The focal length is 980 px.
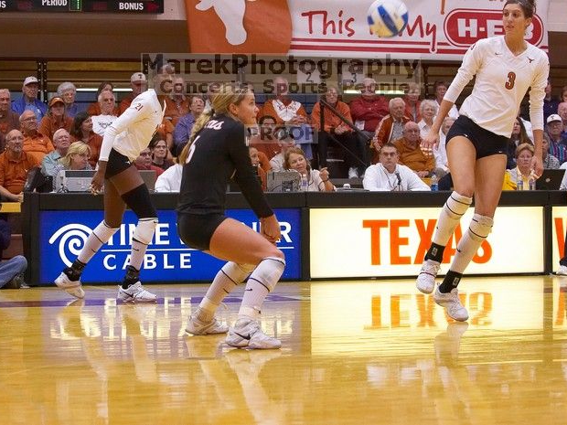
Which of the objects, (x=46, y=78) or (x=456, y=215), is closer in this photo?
(x=456, y=215)

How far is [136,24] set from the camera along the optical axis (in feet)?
54.6

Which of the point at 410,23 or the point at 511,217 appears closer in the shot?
the point at 511,217

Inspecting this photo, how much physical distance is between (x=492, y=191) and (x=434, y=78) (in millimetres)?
12114

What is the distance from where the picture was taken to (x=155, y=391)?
4.23 m

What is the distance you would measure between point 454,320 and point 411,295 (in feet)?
7.25

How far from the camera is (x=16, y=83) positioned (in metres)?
17.5

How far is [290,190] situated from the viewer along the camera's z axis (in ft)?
38.2

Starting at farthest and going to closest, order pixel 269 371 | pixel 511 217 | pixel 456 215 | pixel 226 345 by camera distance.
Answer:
pixel 511 217
pixel 456 215
pixel 226 345
pixel 269 371

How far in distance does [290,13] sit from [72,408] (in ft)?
39.9

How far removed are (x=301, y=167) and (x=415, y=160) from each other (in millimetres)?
2361

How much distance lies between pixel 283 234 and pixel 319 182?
106cm

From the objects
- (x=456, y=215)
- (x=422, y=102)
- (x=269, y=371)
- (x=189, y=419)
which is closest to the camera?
(x=189, y=419)

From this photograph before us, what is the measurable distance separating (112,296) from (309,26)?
741cm

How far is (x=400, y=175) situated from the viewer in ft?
40.2

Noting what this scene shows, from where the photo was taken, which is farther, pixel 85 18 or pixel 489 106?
pixel 85 18

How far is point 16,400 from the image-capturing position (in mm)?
4079

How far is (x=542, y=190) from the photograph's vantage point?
12197 mm

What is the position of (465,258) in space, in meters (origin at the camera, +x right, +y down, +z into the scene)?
(1.34, 0.34, 7.19)

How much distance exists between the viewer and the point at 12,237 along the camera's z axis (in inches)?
459

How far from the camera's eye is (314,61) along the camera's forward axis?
16.5 metres

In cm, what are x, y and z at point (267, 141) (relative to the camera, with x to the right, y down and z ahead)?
(-24, -107, 1459)

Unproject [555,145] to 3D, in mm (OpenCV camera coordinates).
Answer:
(4316, -1059, 15481)
